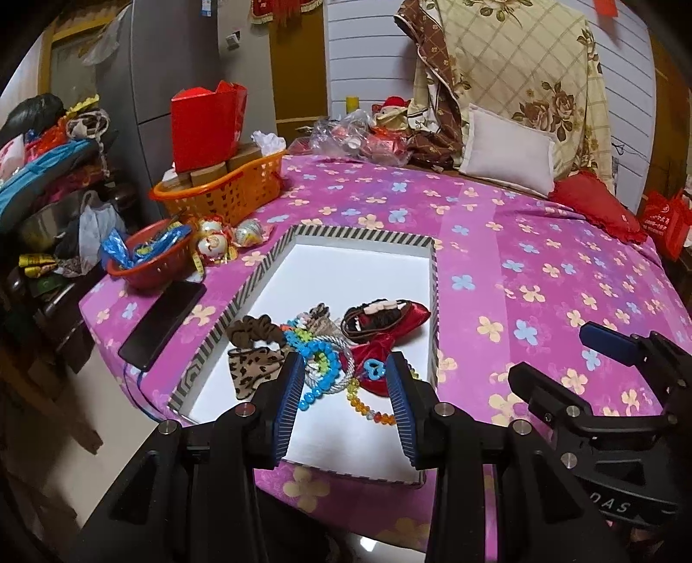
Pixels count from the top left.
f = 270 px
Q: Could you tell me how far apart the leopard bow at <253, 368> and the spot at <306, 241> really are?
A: 26.4 centimeters
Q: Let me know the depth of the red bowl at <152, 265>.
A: 32.1 centimeters
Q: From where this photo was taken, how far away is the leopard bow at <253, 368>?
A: 20.9 centimeters
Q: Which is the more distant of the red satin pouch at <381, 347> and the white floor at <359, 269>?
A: The white floor
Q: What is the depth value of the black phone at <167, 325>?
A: 29.6 centimeters
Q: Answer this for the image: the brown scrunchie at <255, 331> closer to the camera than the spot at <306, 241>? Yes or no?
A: Yes
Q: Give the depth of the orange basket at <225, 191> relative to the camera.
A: 44.3 centimeters
